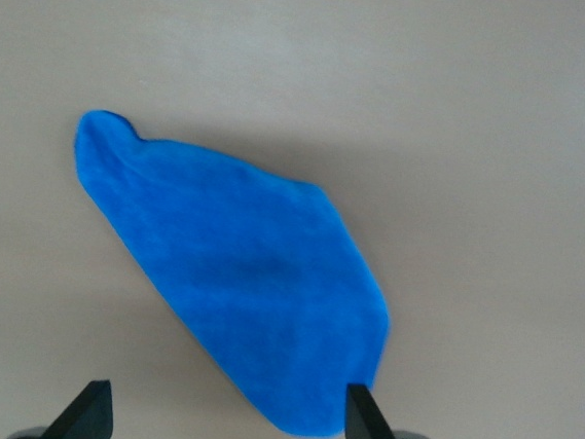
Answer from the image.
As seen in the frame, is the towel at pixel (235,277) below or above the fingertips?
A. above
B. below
A
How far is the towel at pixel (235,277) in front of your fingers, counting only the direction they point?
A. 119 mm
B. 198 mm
B
